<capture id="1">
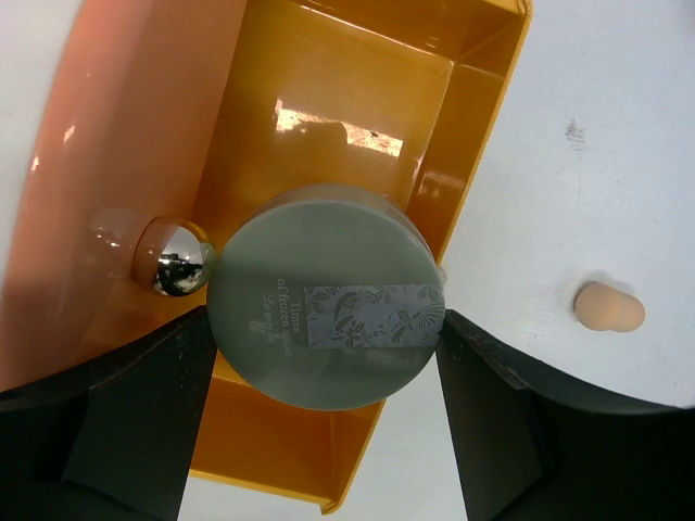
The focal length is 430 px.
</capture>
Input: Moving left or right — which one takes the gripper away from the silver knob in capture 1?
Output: Right
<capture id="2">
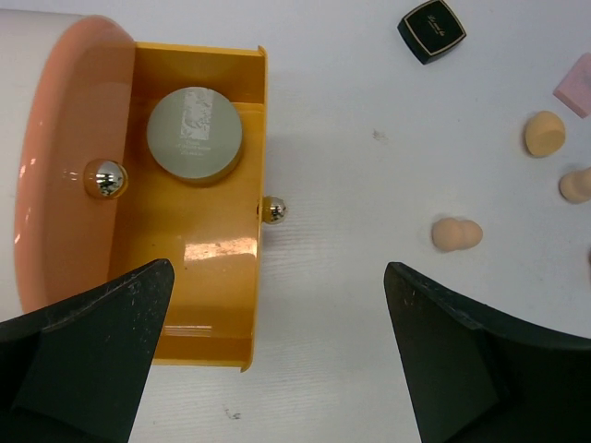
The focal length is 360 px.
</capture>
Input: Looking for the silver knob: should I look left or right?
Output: Left
